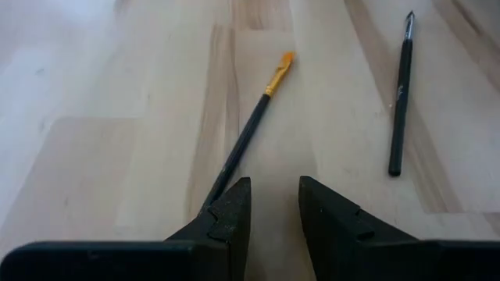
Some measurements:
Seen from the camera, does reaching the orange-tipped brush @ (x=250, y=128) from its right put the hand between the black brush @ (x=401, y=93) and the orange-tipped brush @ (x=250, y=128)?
yes
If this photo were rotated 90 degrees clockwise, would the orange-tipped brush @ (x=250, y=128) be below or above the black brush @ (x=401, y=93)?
above
